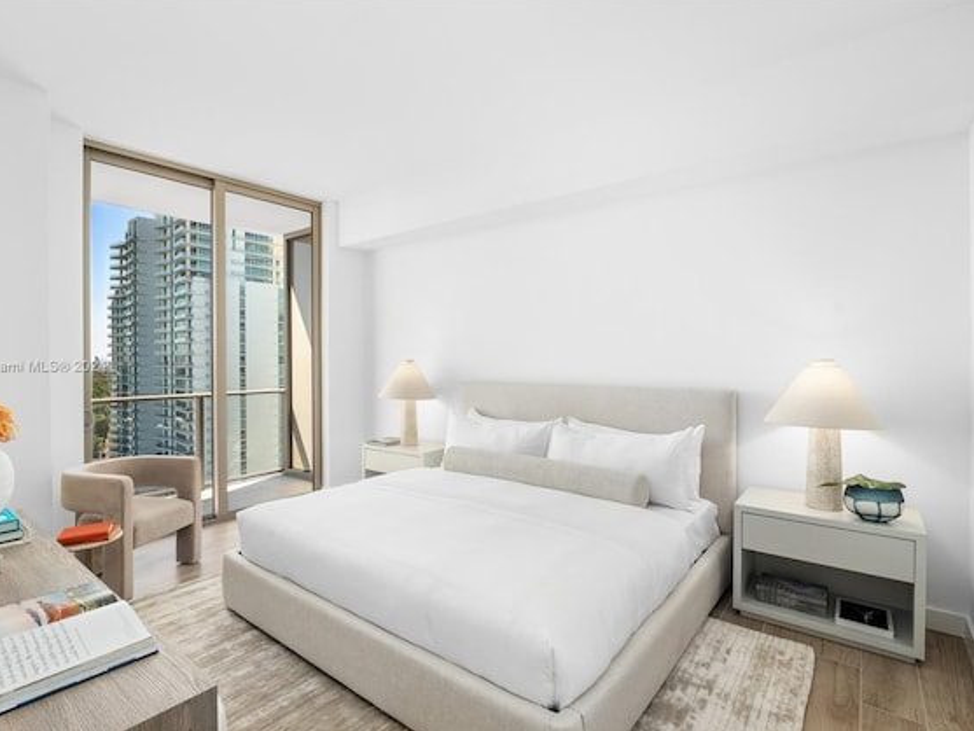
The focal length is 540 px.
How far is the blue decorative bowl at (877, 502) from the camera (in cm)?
230.7
